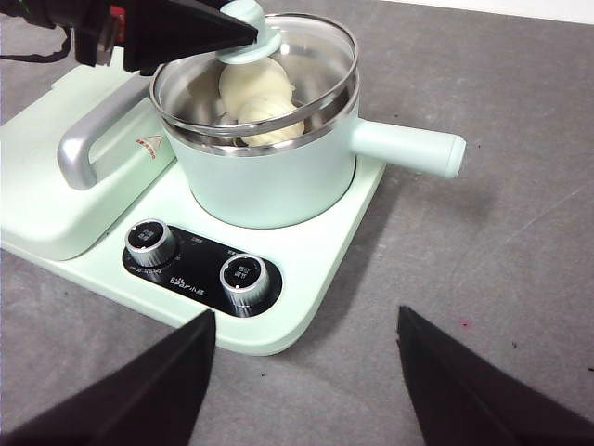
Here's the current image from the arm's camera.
How far does the surface at column 472, row 91 sit from the surface at column 281, row 237? Give it in inches. No need to be exact. about 14 inches
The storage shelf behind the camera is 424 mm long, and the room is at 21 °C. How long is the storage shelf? 424 mm
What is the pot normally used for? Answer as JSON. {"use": "cooking food"}
Is the steamer at column 270, row 158 located more distant from the camera compared to the surface at column 81, row 397? yes
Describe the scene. A pale green electric cooker with a pot and two control knobs sits on a dark grey surface. A black gripper reaches in from the upper left to the knob on the pot's clear lid. Pale, rounded items can be seen inside the pot.
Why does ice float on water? Ice floats because it is less dense than liquid water.
how far between the steamer at column 270, row 158 and the lid at column 249, row 53
Give it in inches. No need to be exact. about 3 inches
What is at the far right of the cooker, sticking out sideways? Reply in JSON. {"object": "pot handle"}
